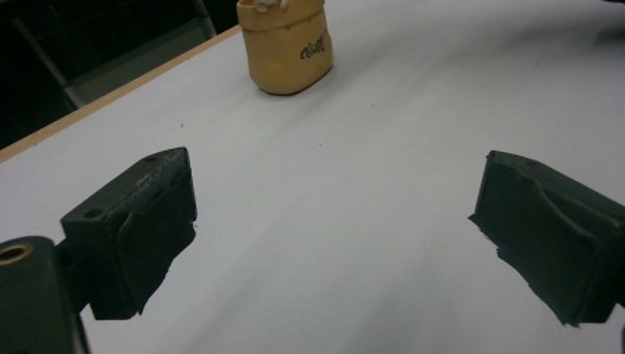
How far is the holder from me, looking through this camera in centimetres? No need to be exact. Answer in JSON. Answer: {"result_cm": 27}
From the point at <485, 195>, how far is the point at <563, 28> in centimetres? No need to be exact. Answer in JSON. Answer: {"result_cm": 31}
